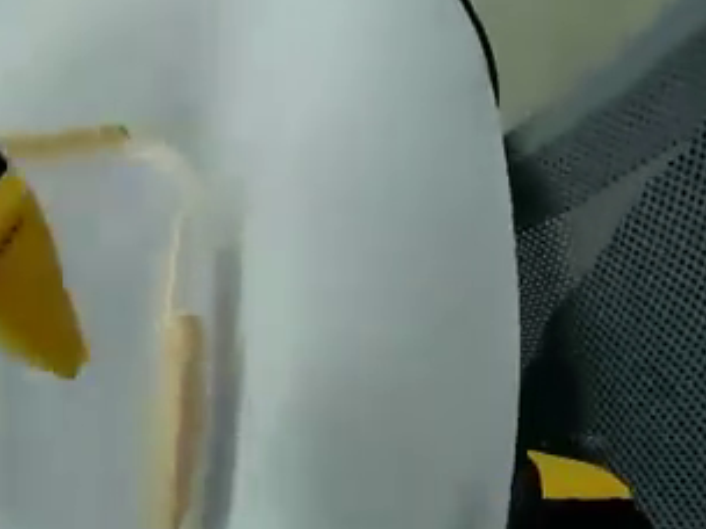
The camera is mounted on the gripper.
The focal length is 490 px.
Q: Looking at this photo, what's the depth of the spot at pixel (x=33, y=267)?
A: 81 millimetres.
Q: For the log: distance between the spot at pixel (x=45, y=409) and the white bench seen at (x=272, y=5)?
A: 245 millimetres.
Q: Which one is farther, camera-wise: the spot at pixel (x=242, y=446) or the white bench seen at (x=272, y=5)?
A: The white bench seen at (x=272, y=5).
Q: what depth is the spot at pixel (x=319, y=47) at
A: 241 millimetres.
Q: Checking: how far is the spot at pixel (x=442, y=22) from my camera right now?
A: 250 millimetres.
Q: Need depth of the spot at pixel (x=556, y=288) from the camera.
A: 234 millimetres.
